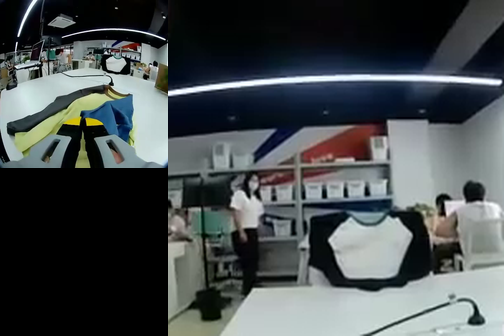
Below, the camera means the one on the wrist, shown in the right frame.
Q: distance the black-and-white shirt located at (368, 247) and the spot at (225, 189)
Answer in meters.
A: 2.928m.
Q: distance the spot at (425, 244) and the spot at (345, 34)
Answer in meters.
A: 2.830m.
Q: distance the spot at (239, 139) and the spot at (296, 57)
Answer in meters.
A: 2.184m.
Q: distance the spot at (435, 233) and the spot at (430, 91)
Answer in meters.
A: 2.611m.
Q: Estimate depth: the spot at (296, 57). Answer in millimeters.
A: 3991mm.
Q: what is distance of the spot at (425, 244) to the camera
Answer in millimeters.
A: 1296mm.
